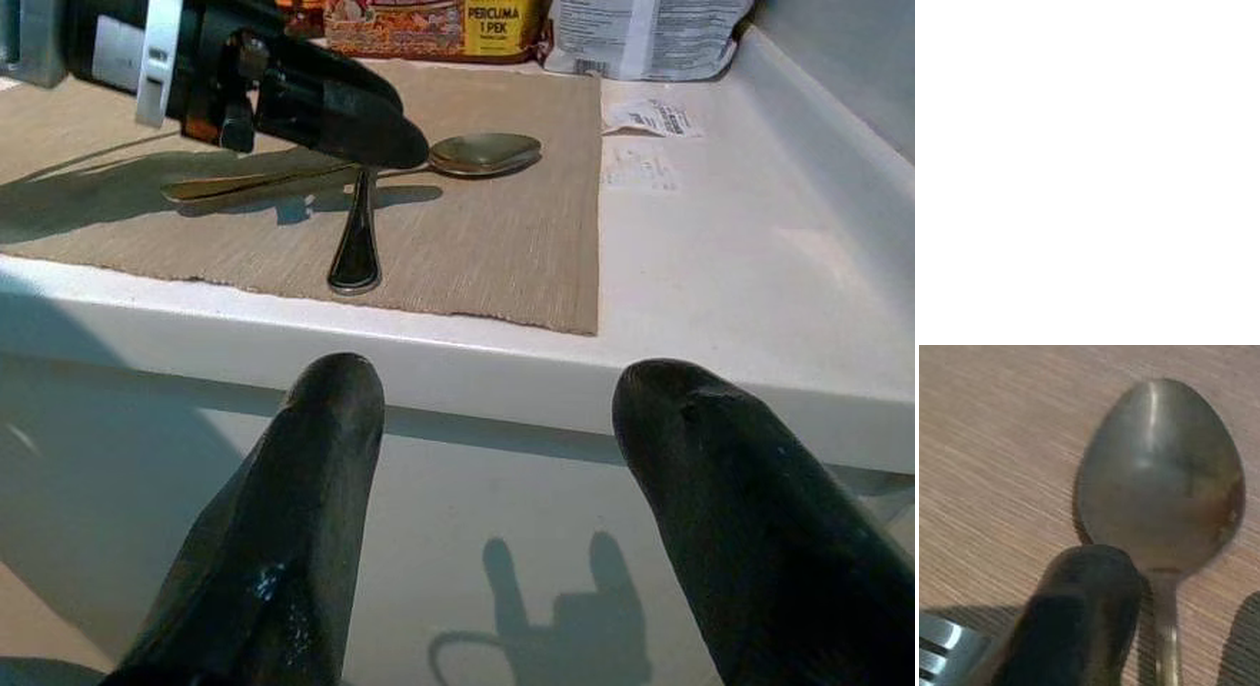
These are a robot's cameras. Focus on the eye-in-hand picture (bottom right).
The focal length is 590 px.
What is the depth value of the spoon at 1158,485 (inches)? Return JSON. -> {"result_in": 6.0}
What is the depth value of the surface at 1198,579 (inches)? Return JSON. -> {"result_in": 5.4}
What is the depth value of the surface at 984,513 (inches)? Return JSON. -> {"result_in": 6.4}
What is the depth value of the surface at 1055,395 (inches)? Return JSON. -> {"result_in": 7.4}
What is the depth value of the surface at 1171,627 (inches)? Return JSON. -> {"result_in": 5.3}
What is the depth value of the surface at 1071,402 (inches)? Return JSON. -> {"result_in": 7.2}
